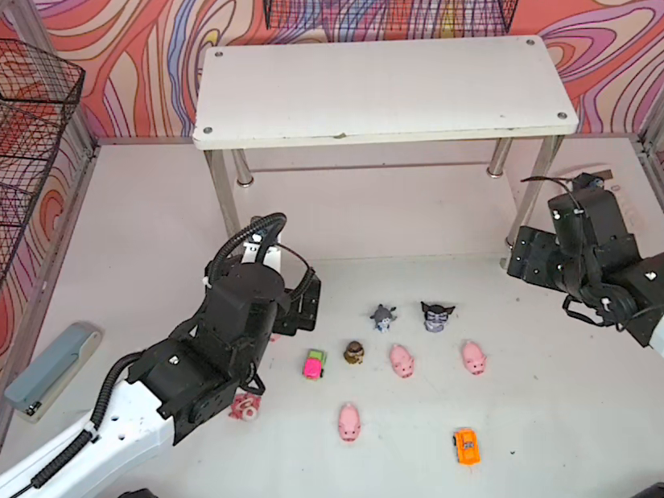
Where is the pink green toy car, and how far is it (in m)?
(313, 364), 0.898 m
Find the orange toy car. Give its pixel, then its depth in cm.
(464, 440), 82.4 cm
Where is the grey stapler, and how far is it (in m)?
(58, 364), 0.870 m
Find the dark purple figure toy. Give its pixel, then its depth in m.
(435, 315), 0.918 m
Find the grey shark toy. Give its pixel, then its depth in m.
(382, 317), 0.937 m
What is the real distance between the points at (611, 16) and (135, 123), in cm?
94.9
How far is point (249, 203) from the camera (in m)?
1.085
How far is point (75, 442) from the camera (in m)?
0.476
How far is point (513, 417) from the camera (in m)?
0.871
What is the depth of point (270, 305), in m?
0.579
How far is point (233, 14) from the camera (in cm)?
105.6
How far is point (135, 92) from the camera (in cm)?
117.4
